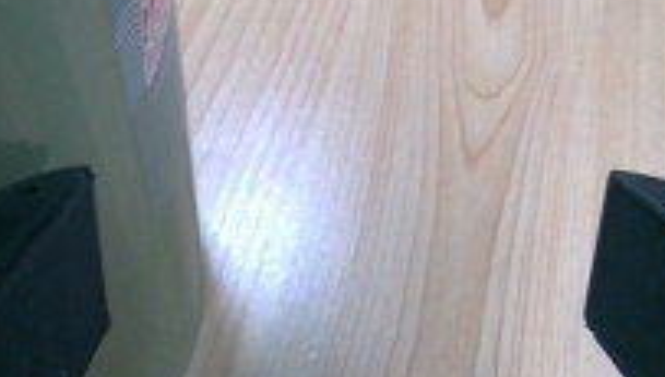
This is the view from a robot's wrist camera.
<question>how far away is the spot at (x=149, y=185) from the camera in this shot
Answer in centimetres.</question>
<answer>14.2</answer>
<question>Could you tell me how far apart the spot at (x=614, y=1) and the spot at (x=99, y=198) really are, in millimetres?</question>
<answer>230</answer>
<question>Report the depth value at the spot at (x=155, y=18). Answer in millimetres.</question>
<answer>131</answer>
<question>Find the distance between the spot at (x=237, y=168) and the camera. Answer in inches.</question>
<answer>9.3</answer>
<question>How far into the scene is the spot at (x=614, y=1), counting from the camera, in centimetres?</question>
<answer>28.1</answer>
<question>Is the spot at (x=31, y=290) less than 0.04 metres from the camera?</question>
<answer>Nope</answer>
